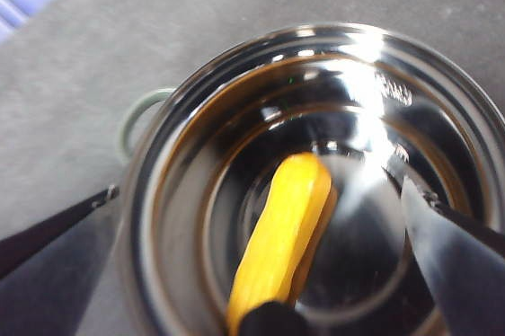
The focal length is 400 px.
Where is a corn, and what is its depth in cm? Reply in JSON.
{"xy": [282, 234], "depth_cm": 27.6}
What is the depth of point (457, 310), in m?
0.10
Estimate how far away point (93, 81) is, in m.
0.50
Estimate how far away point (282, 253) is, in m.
0.27
